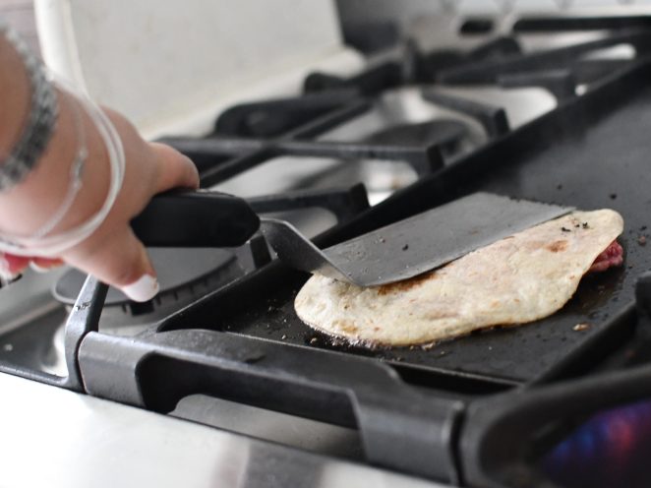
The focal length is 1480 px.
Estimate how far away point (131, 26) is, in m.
1.069
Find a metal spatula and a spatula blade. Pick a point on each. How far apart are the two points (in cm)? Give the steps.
Metal spatula: at (355, 253), depth ≈ 76.8 cm
Spatula blade: at (436, 237), depth ≈ 77.6 cm
Gap in the image plane ≈ 4.3 cm
Depth gap = 77.6 − 76.8 = 0.8 cm
Total distance = √(gap in the image plane² + depth gap²) = √(4.3² + 0.8²) = 4.4 cm
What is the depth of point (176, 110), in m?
1.107
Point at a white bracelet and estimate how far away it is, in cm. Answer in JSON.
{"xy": [72, 172], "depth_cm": 60.4}
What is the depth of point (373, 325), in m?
0.703
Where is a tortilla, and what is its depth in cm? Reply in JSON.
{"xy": [466, 286], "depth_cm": 71.7}
